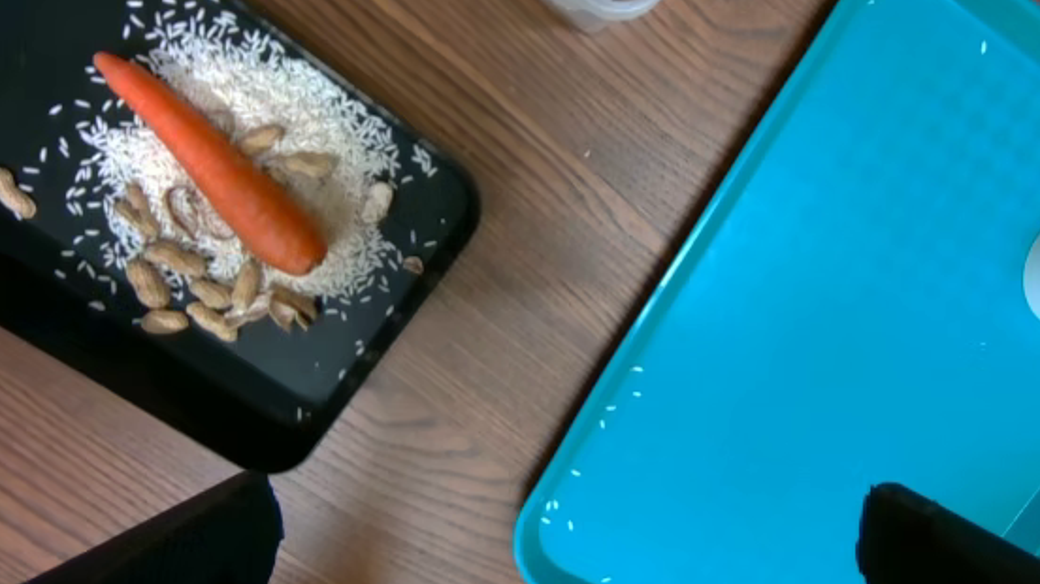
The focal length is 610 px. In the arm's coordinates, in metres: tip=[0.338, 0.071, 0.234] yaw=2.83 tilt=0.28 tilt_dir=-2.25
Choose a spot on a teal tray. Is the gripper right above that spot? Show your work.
Teal tray: pixel (839, 362)
Spot straight below the gripper: (526, 264)
Gap right in the image ≈ 0.181 m
Gap up in the image ≈ -0.058 m
Image right, in the arm's axes = (cos(yaw), sin(yaw)) = (cos(2.83), sin(2.83)) = (-0.952, 0.307)
Image up, in the arm's axes = (-sin(yaw), cos(yaw)) = (-0.307, -0.952)
Move = gap right · image right + gap up · image up = 0.181 · (-0.952, 0.307) + (-0.058) · (-0.307, -0.952) = (-0.155, 0.111) m
Goal = tip + move = (0.338, 0.071) + (-0.155, 0.111) = (0.183, 0.182) m
Distance to move = √((-0.155)² + 0.111²) = 0.191 m
Lined up (within 0.02 m)? 0.191 ≥ 0.02, so no
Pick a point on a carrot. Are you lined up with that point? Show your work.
Carrot: pixel (277, 232)
Spot straight below the gripper: (526, 264)
Gap right in the image ≈ -0.113 m
Gap up in the image ≈ 0.022 m
Image right, in the arm's axes = (cos(yaw), sin(yaw)) = (cos(2.83), sin(2.83)) = (-0.952, 0.307)
Image up, in the arm's axes = (-sin(yaw), cos(yaw)) = (-0.307, -0.952)
Move = gap right · image right + gap up · image up = -0.113 · (-0.952, 0.307) + 0.022 · (-0.307, -0.952) = (0.101, -0.056) m
Goal = tip + move = (0.338, 0.071) + (0.101, -0.056) = (0.439, 0.015) m
Distance to move = √(0.101² + (-0.056)²) = 0.115 m
Lined up (within 0.02 m)? 0.115 ≥ 0.02, so no
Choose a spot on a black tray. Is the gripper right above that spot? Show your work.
Black tray: pixel (253, 394)
Spot straight below the gripper: (526, 264)
Gap right in the image ≈ -0.147 m
Gap up in the image ≈ -0.069 m
Image right, in the arm's axes = (cos(yaw), sin(yaw)) = (cos(2.83), sin(2.83)) = (-0.952, 0.307)
Image up, in the arm's axes = (-sin(yaw), cos(yaw)) = (-0.307, -0.952)
Move = gap right · image right + gap up · image up = -0.147 · (-0.952, 0.307) + (-0.069) · (-0.307, -0.952) = (0.161, 0.021) m
Goal = tip + move = (0.338, 0.071) + (0.161, 0.021) = (0.499, 0.092) m
Distance to move = √(0.161² + 0.021²) = 0.162 m
Lined up (within 0.02 m)? 0.162 ≥ 0.02, so no
